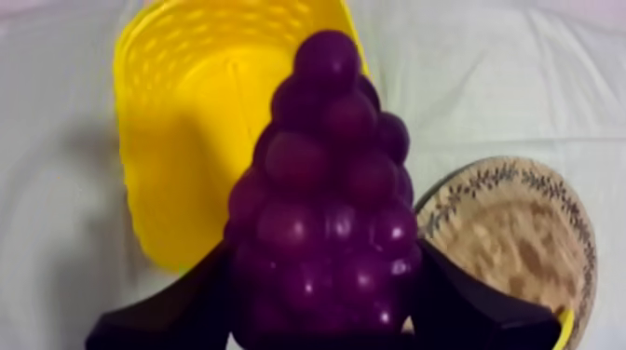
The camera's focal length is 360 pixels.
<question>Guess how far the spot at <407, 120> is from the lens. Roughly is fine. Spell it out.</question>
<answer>three hundred seventy-eight millimetres</answer>
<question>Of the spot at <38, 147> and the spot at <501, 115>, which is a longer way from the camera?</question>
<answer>the spot at <501, 115></answer>
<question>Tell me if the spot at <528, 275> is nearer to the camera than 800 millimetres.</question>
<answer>yep</answer>
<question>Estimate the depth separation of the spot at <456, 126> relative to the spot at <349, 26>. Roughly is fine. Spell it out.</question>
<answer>one hundred twenty-one millimetres</answer>
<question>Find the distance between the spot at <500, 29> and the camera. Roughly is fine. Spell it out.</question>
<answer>four hundred nine millimetres</answer>
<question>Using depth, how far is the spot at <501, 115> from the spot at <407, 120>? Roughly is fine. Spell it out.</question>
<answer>one hundred thirty millimetres</answer>
